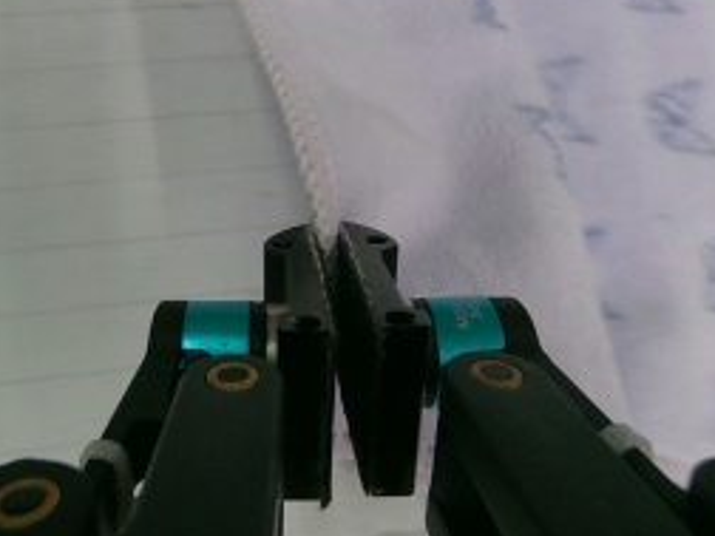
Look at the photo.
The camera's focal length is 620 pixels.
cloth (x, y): (514, 129)
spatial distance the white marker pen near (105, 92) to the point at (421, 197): not in view
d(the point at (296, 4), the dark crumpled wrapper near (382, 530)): no dark crumpled wrapper in this image
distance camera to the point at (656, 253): 0.23 meters
